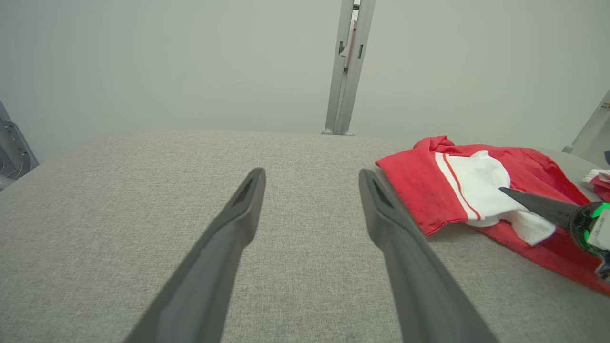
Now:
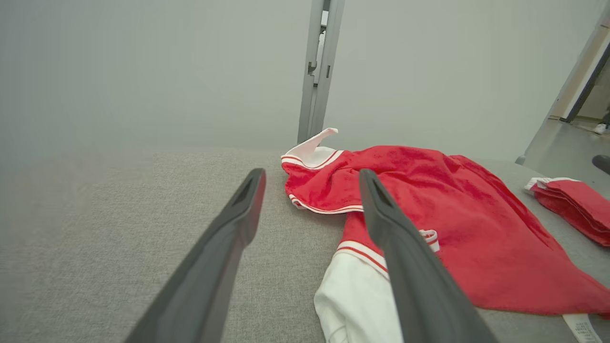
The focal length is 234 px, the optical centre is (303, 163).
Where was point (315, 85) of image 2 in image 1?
[345, 69]
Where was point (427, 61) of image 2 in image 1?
[471, 39]
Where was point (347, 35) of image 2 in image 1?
[382, 12]
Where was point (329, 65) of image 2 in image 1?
[361, 44]
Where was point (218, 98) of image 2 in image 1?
[246, 82]
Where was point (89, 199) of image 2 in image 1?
[126, 181]
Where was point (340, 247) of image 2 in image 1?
hidden
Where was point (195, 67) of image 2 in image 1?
[223, 50]
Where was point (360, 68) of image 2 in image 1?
[396, 48]
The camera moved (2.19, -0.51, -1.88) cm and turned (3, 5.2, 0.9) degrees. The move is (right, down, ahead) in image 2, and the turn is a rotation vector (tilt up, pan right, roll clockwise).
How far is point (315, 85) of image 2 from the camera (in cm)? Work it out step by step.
Same point in image 1: (345, 69)
Lens distortion: small
With the camera's turn undone = (345, 69) rotated by (-3, -5.2, -0.9) degrees = (321, 83)
Disparity in x = 321 - 315 = 6 px, too small to triangulate
Depth by eye: about 71.3 cm
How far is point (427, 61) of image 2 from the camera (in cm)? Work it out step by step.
Same point in image 1: (471, 39)
Lens distortion: small
With the camera's turn undone = (471, 39) rotated by (-3, -5.2, -0.9) degrees = (435, 58)
Disparity in x = 435 - 427 = 8 px, too small to triangulate
Depth by eye: about 71.3 cm
